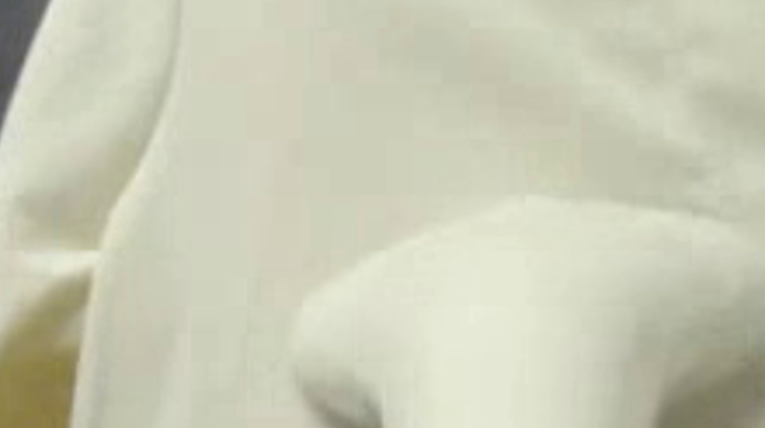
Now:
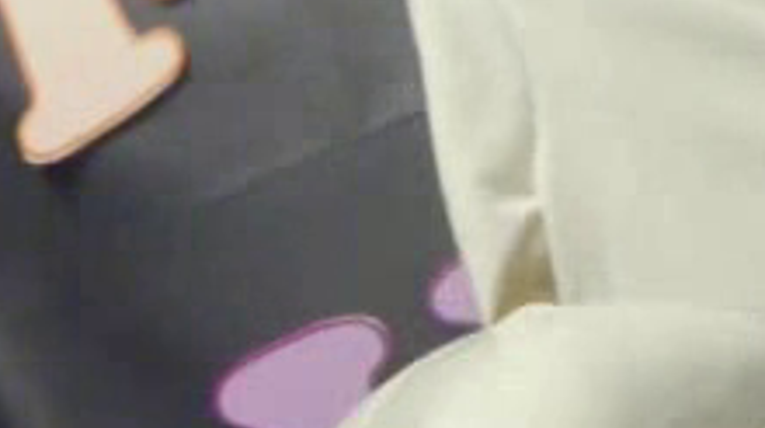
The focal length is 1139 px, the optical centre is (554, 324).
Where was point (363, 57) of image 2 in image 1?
hidden
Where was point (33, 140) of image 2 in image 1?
out of view
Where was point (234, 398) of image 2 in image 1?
out of view
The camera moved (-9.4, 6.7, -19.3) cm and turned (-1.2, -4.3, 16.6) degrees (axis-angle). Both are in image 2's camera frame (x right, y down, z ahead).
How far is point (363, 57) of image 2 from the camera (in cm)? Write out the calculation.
In image 1: hidden, so can't triangulate
Depth by eye ≈ 86.9 cm
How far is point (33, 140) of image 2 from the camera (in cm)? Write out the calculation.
In image 1: out of view, so can't triangulate
Depth by eye ≈ 87.5 cm
